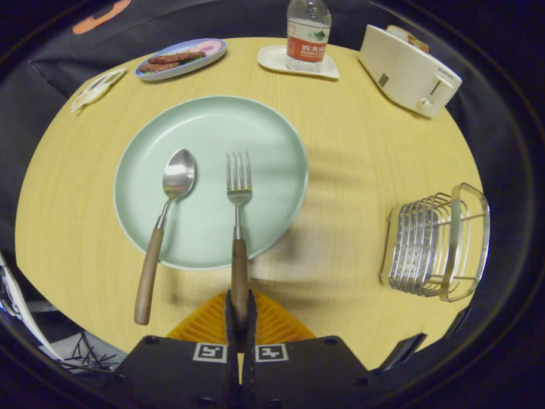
Input: Looking at this photo, what's the depth of the spoon at (x=152, y=258)?
Output: Approx. 5.0 inches.
Input: Can you tell me whether the green plate at (x=269, y=134) or pixel (x=143, y=269) is closer to the camera?
Output: Pixel (x=143, y=269).
Input: What's the depth of the fork at (x=238, y=229) in this frame?
Output: Approx. 6.0 inches.
